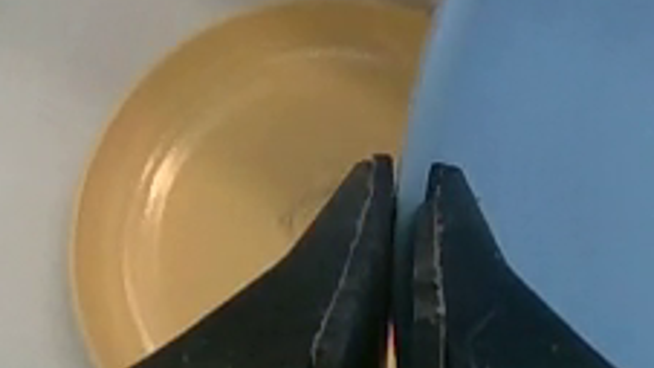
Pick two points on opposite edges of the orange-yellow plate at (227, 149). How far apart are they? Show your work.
Real size ≈ 17.3 cm
Edges: (72, 291), (392, 6)
Apparent size = √((392 − 72)² + (291 − 6)²) = 429 px
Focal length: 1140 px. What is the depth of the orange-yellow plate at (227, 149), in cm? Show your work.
Depth = focal length × real size ÷ apparent size = 1140 × 17.3 ÷ 429 = 46.0 cm
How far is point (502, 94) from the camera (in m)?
0.160
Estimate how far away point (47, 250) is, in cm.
46.8
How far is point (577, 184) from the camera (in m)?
0.175
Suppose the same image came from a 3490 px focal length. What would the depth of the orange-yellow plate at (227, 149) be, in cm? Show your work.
Depth = focal length × real size ÷ apparent size = 3490 × 17.3 ÷ 429 = 140.7 cm
